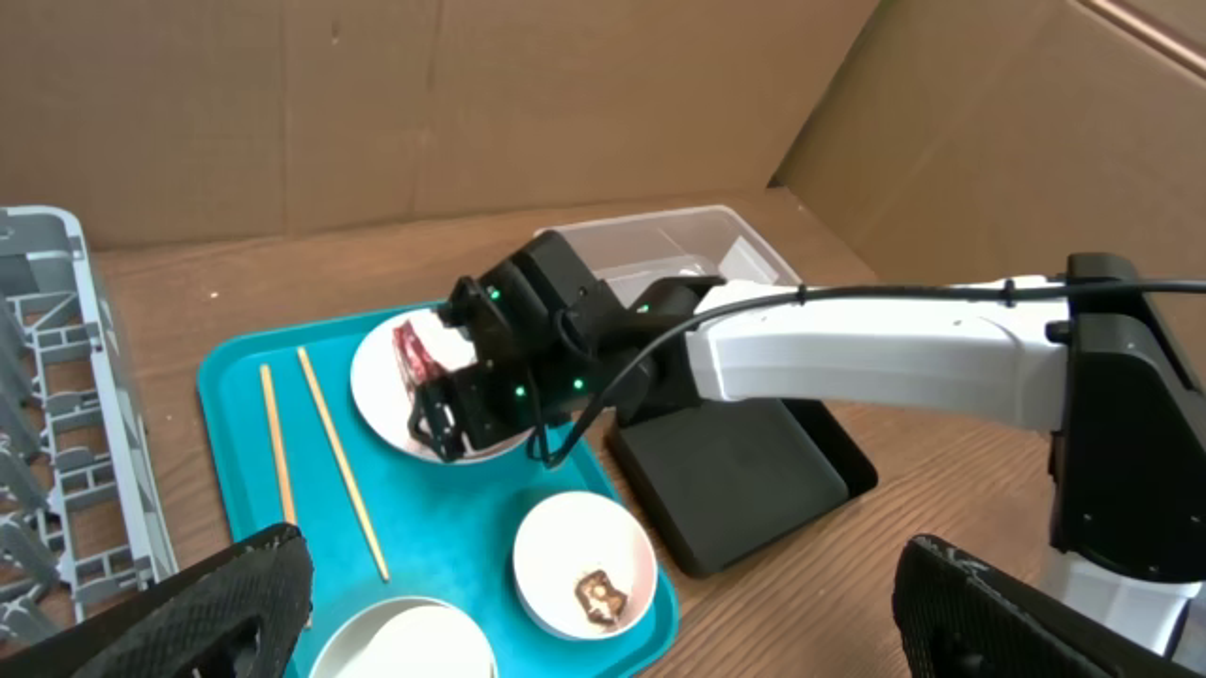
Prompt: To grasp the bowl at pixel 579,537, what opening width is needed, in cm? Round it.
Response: 12 cm

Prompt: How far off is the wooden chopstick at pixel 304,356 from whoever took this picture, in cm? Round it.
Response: 58 cm

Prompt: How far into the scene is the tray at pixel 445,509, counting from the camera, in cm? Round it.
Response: 53 cm

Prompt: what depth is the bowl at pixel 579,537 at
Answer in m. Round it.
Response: 0.53 m

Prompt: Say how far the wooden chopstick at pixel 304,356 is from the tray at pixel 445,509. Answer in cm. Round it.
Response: 20 cm

